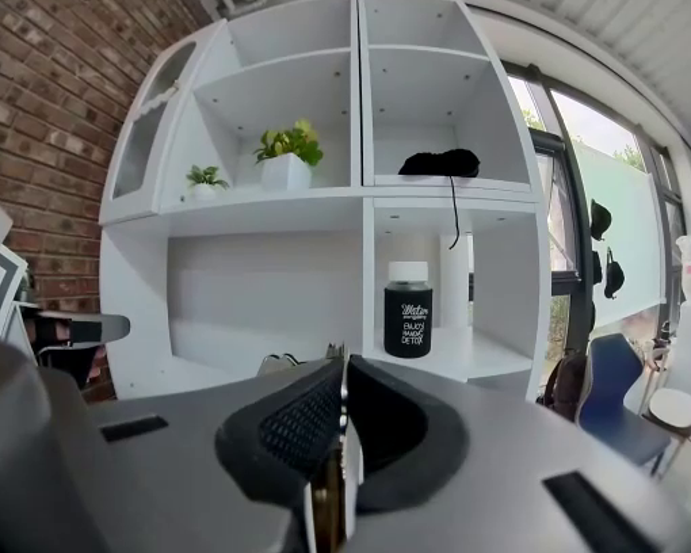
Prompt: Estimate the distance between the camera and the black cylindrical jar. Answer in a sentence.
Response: The distance from the camera to the black cylindrical jar is 30.3 cm.

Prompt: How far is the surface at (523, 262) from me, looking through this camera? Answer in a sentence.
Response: From the lens, the surface at (523, 262) is about 27.0 cm away.

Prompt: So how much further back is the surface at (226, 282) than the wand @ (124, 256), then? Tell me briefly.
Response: The camera can't see the wand from here.

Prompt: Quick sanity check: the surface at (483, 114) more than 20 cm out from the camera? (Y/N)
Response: Y

